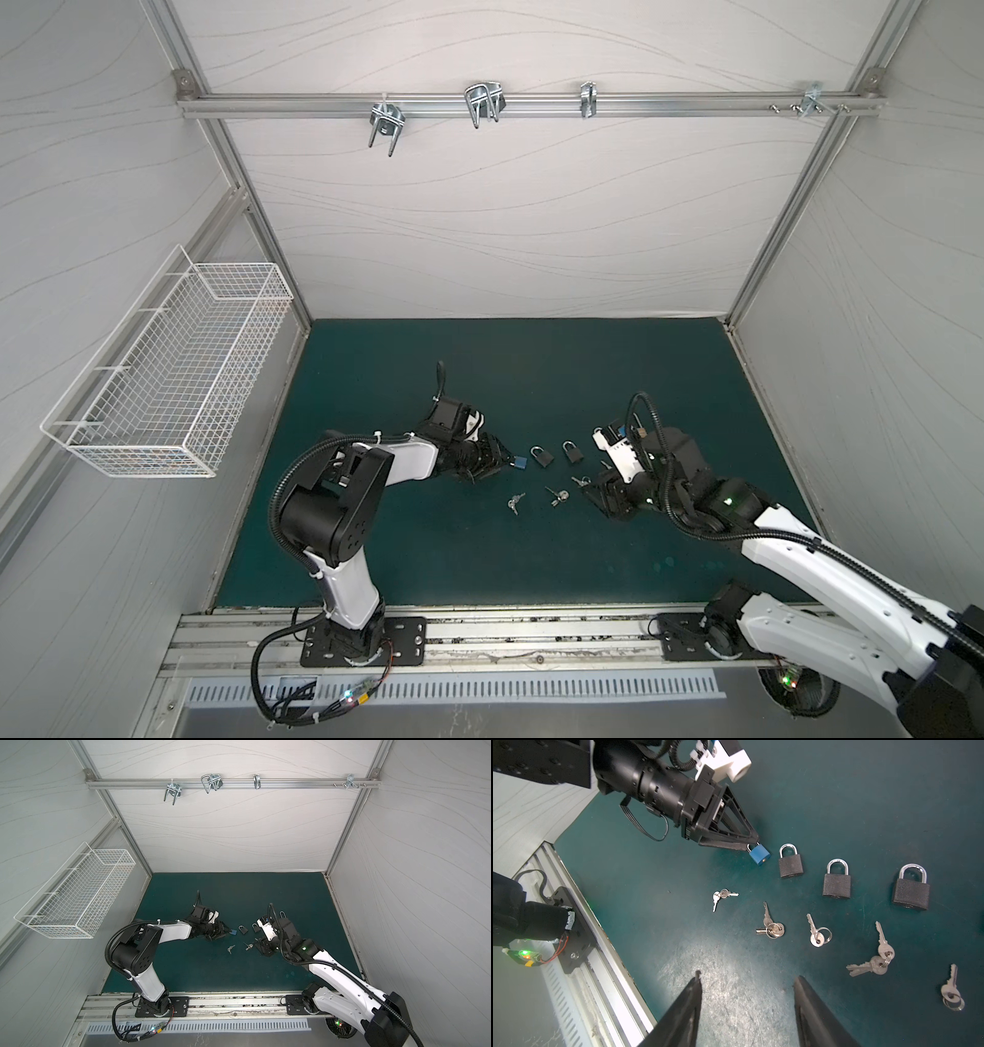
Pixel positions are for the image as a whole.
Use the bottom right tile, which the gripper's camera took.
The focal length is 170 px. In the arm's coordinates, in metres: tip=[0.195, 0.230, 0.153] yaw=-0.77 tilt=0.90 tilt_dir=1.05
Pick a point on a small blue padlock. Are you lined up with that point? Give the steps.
Small blue padlock: at (759, 854)
Where the gripper would land, going straight down: (778, 974)
Gap right in the picture ≈ -0.015 m
Gap up in the picture ≈ 0.159 m
Picture right, in the arm's axes = (cos(yaw), sin(yaw)) = (cos(-0.77), sin(-0.77)) = (0.718, -0.696)
Picture up, in the arm's axes = (-sin(yaw), cos(yaw)) = (0.696, 0.718)
Move = gap right × picture right + gap up × picture up = -0.015 × (0.718, -0.696) + 0.159 × (0.696, 0.718) = (0.100, 0.125) m
New position = tip + move = (0.195, 0.230) + (0.100, 0.125) = (0.295, 0.355) m
Length of the move = √(0.100² + 0.125²) = 0.160 m
Lined up (within 0.02 m)? 0.160 ≥ 0.02, so no
